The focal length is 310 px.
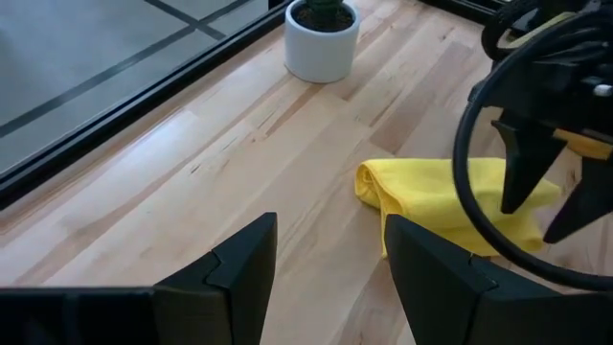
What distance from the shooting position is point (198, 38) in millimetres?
2058

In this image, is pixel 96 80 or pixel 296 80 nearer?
pixel 296 80

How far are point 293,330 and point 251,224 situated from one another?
0.650ft

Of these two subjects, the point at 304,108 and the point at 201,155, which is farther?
the point at 304,108

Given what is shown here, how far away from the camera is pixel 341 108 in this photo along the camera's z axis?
412mm

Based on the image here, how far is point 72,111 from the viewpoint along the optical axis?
1587 mm

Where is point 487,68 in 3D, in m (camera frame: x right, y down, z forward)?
(0.284, -0.170, 0.489)

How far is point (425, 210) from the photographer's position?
0.27 metres

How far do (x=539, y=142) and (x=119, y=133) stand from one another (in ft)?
1.35

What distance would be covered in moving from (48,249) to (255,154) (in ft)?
0.70

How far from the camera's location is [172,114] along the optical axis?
0.39 metres

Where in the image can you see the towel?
(441,195)

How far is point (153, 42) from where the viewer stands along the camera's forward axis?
2.00 meters

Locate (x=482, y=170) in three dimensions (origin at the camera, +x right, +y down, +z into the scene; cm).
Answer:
(17.3, -0.5, 30.7)

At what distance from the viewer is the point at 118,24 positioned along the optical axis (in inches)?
81.98

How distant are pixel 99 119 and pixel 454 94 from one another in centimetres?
46.5

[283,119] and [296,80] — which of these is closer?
[283,119]

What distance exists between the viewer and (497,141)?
39.6 centimetres
